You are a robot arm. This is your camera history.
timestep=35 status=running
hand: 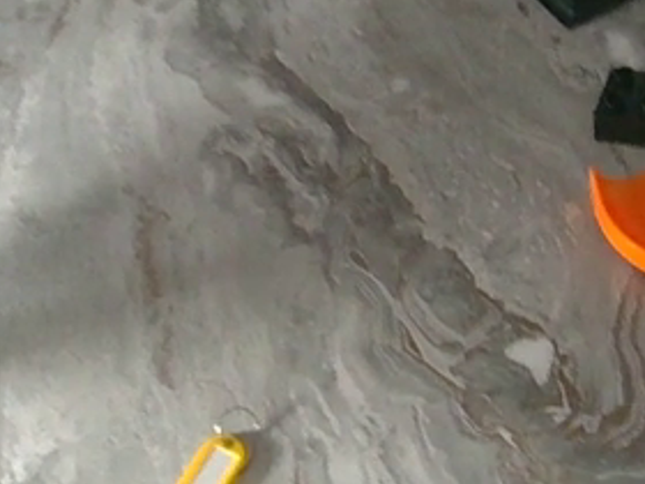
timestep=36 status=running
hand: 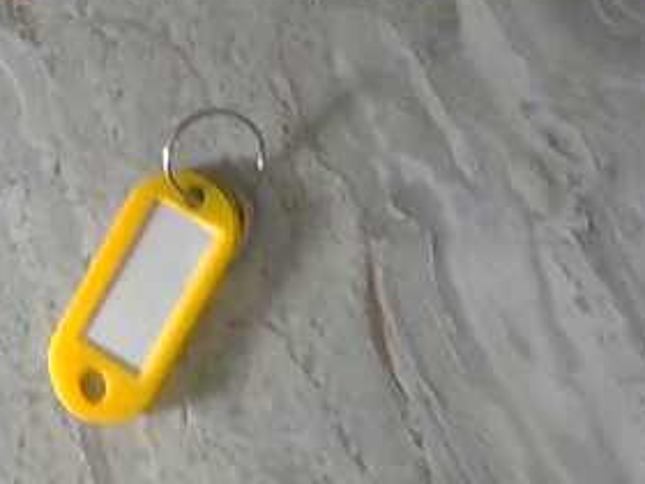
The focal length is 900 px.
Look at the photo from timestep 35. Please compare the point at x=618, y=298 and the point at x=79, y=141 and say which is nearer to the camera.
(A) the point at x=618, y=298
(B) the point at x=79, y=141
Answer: A
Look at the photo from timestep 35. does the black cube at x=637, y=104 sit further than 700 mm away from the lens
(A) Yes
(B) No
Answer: B
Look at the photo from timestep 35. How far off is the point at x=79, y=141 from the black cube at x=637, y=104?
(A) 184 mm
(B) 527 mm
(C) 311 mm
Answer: C
